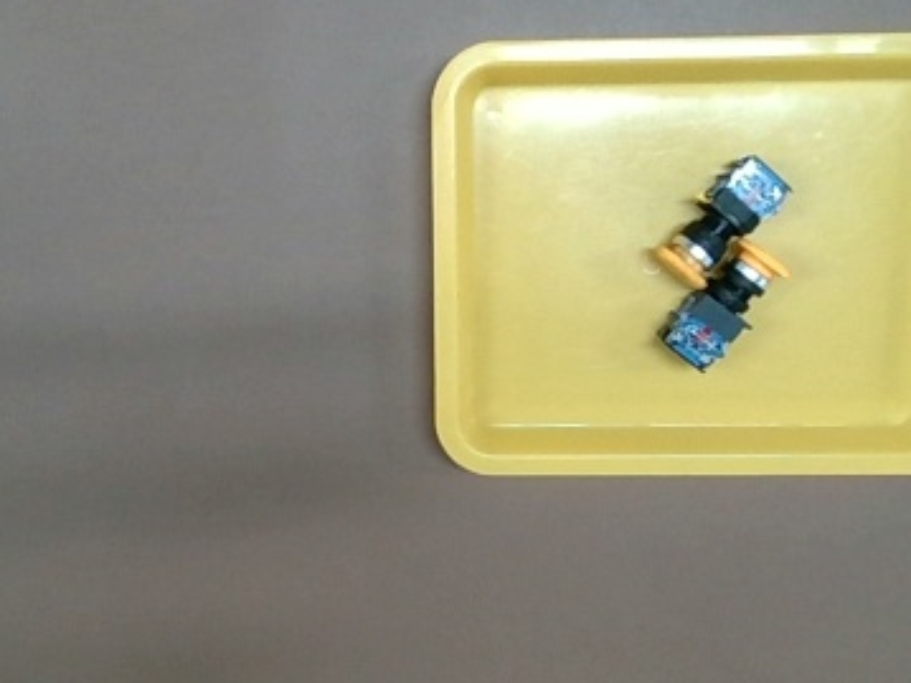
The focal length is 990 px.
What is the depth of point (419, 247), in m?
0.624
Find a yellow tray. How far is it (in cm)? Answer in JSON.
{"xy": [574, 151], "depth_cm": 60.6}
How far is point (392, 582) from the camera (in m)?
0.674
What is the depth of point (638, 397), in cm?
63.7
